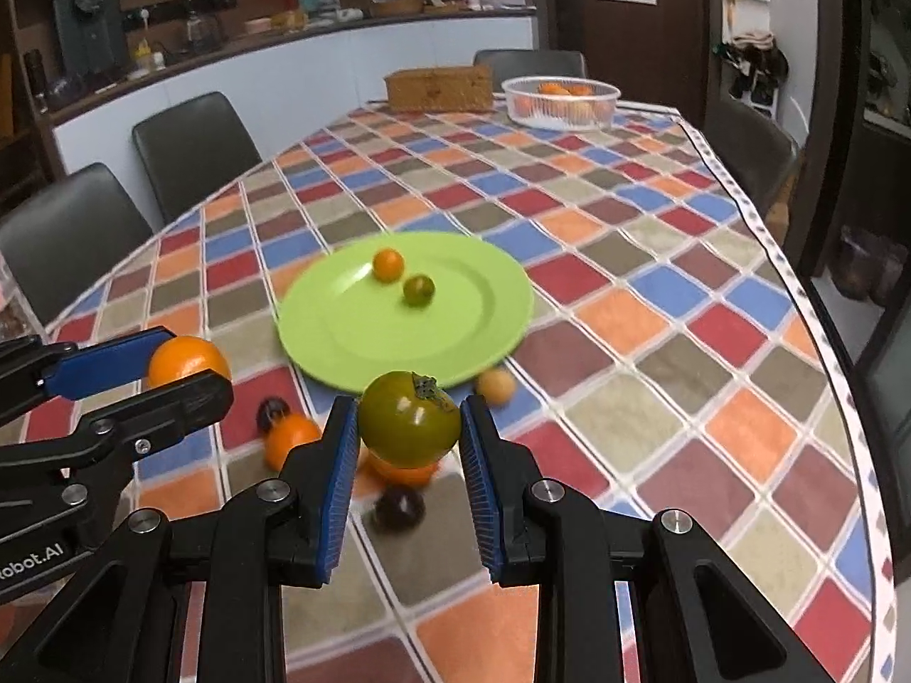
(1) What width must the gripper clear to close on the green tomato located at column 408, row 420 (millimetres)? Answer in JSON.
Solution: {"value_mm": 28}
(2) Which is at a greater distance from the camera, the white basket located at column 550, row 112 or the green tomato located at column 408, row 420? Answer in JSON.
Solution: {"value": "white basket"}
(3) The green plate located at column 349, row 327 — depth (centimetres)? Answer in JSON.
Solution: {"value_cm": 37.6}
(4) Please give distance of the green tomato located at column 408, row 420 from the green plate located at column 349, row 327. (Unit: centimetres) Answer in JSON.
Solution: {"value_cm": 27.0}
